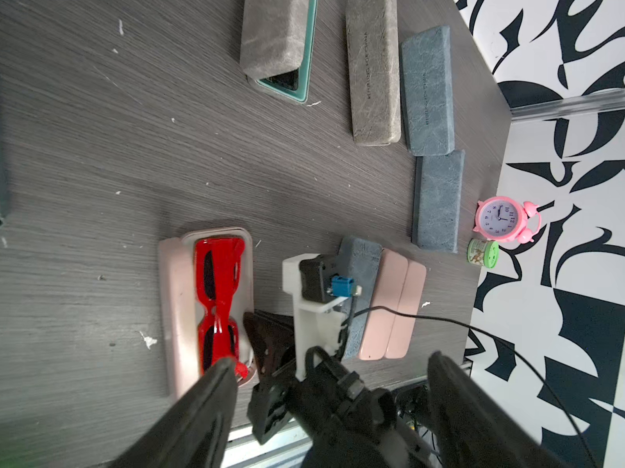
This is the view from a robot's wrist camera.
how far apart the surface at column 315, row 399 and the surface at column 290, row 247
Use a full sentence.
From the surface at column 315, row 399 to the surface at column 290, row 247 it is 16.0 centimeters.
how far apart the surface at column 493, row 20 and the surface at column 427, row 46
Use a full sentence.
From the surface at column 493, row 20 to the surface at column 427, row 46 it is 44.5 centimeters.
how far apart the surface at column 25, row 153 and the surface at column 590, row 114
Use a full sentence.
From the surface at column 25, row 153 to the surface at column 590, row 114 it is 105.1 centimeters.
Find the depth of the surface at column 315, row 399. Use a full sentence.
The surface at column 315, row 399 is at a depth of 20.7 centimeters.
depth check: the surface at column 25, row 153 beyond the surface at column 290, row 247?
No.
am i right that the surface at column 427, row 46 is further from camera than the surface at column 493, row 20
No.
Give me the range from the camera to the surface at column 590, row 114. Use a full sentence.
The surface at column 590, row 114 has a depth from the camera of 63.5 centimeters.
